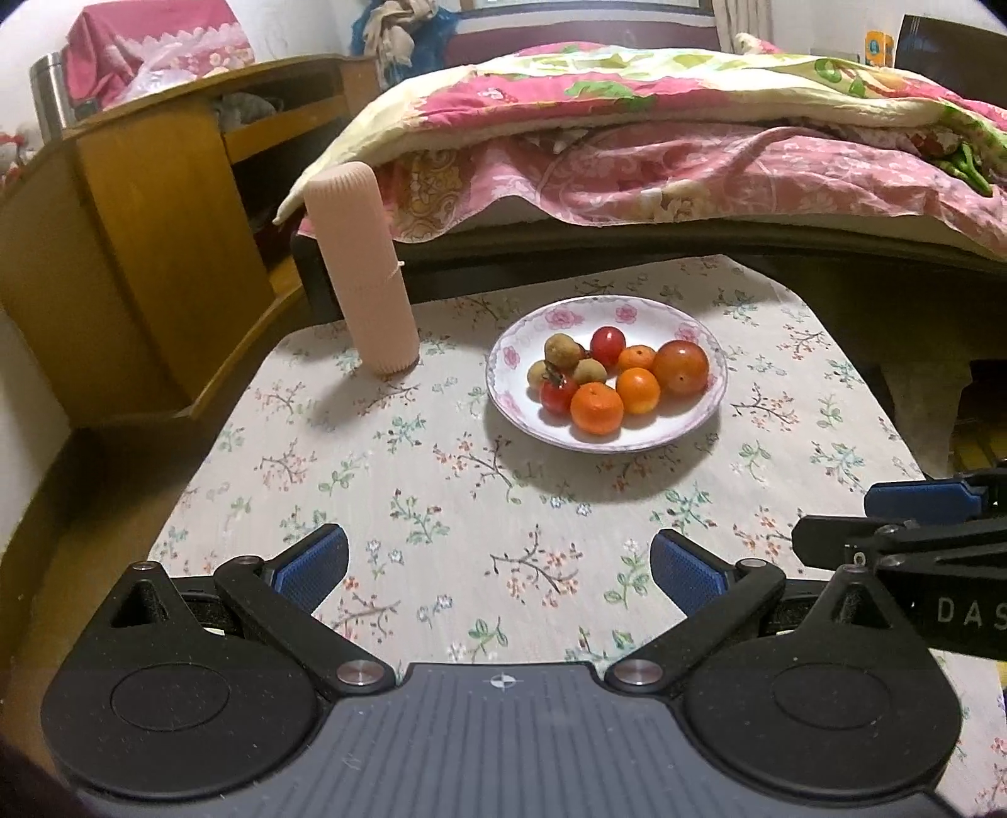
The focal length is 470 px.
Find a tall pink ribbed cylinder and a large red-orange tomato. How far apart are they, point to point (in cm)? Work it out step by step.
Tall pink ribbed cylinder: pixel (362, 268), depth ≈ 34.0 cm
Large red-orange tomato: pixel (681, 367), depth ≈ 30.9 cm
Gap across the image ≈ 24.7 cm
Depth gap = 34.0 - 30.9 = 3.1 cm
Distance = √(gap across the image² + depth gap²) = √(24.7² + 3.1²) = 24.9 cm
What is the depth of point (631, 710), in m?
0.05
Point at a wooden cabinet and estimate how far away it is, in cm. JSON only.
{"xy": [151, 233], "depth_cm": 53.6}
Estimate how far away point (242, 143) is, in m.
0.71
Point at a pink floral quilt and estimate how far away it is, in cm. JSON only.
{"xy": [661, 145], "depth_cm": 36.1}
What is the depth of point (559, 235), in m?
0.43
